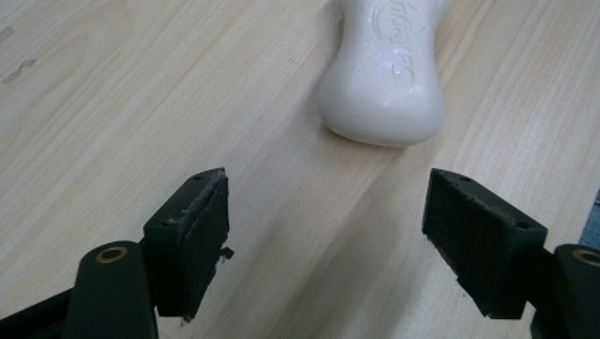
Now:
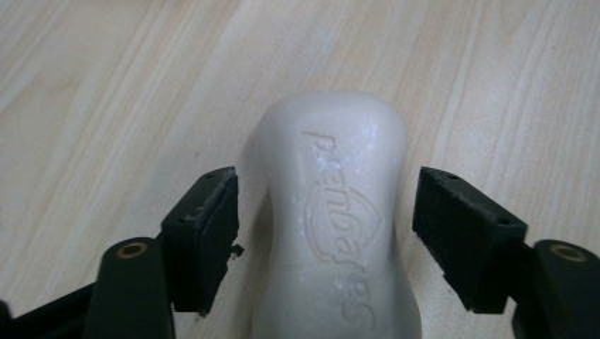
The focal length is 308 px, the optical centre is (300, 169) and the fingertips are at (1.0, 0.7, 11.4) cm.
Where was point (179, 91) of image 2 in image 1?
out of view
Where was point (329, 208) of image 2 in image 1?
[391, 11]
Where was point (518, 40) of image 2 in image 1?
out of view
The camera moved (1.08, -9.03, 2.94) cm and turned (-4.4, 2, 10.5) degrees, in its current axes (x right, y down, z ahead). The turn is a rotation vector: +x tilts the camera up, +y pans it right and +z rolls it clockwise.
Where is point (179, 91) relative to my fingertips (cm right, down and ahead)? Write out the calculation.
Same point in image 1: out of view, so can't triangulate
Depth ≈ 13.3 cm
Right of the camera = (x - centre x) * depth / focal length = (179 - 300) * 13.3 / 308 = -5.2 cm
Down from the camera = (y - centre y) * depth / focal length = (91 - 169) * 13.3 / 308 = -3.4 cm
From the fingertips = (right, down, depth) - fingertips = (-5.2, -3.4, 13.3) - (1.0, 0.7, 11.4) = (-6.2, -4.1, 1.9) cm
Between the fingers? no
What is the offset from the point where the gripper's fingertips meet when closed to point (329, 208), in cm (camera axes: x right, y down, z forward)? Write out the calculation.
Same point in image 1: (391, 11)
Lens distortion: small
Corrected for the turn = (391, 11) rotated by (4.4, -2, -10.5) degrees = (350, -32)
Parallax in y = -32 - 208 = -240 px
Pixels from centre = -32 - 169 = -201 px
Depth = (focal length * move down - pixels from centre * move ahead) / parallax = (308 * (-9.03) - (-201) * 2.94) / (-240) = (-2781.24 - (-590.94)) / (-240) = -2190.3 / (-240) = 9.1 cm
Right of the camera = (x - centre x) * depth / focal length = (329 - 300) * 9.1 / 308 = 0.9 cm
Down from the camera = (y - centre y) * depth / focal length = (208 - 169) * 9.1 / 308 = 1.2 cm
From the fingertips = (right, down, depth) - fingertips = (0.9, 1.2, 9.1) - (1.0, 0.7, 11.4) = (-0.1, 0.5, -2.3) cm
Between the fingers? yes
